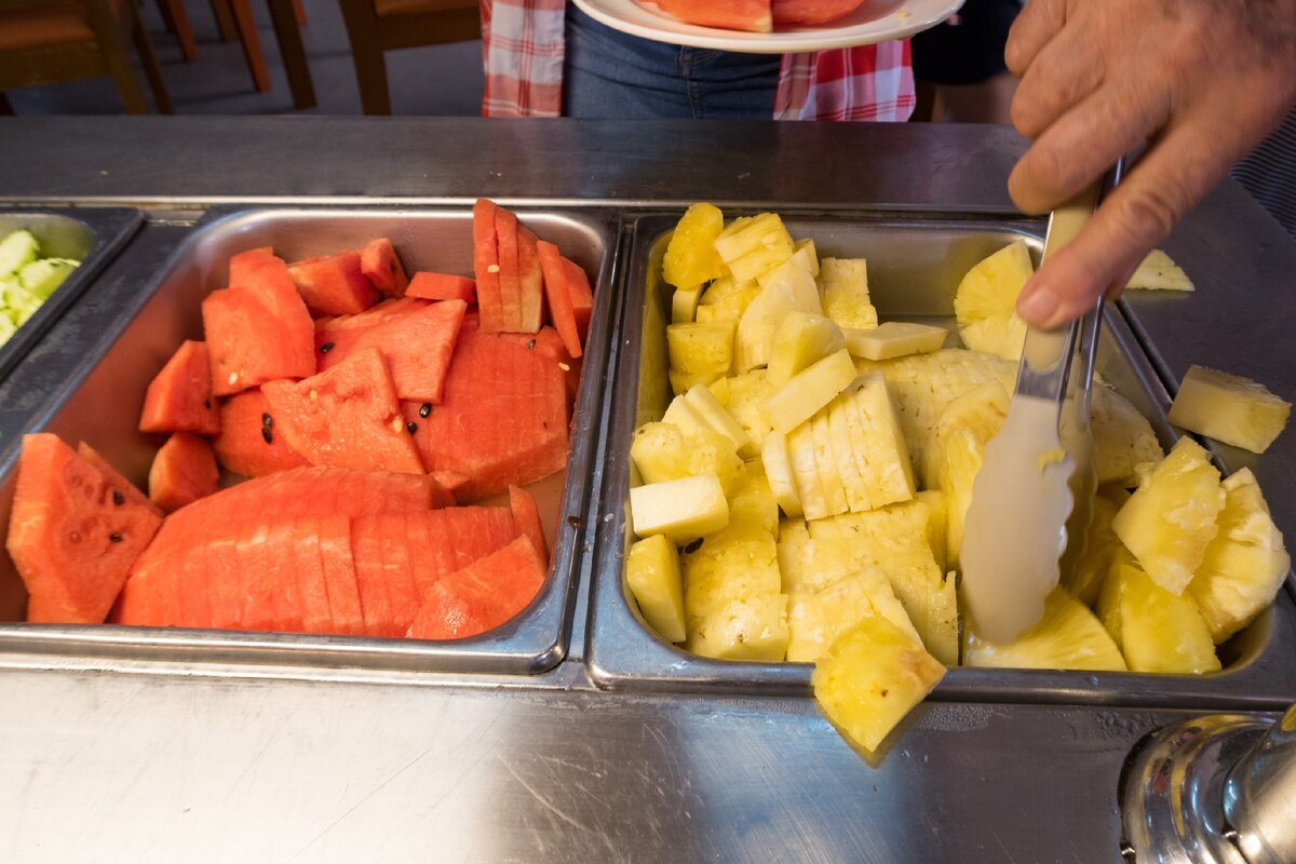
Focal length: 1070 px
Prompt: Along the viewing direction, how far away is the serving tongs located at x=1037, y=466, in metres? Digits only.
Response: 0.438

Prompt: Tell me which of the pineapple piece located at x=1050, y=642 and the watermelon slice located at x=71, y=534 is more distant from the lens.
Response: watermelon slice

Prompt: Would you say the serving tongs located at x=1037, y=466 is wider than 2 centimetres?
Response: yes

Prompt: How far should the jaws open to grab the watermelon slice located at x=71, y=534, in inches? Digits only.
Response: 3.1

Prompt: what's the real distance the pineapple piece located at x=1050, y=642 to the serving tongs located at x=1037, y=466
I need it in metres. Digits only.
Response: 0.091

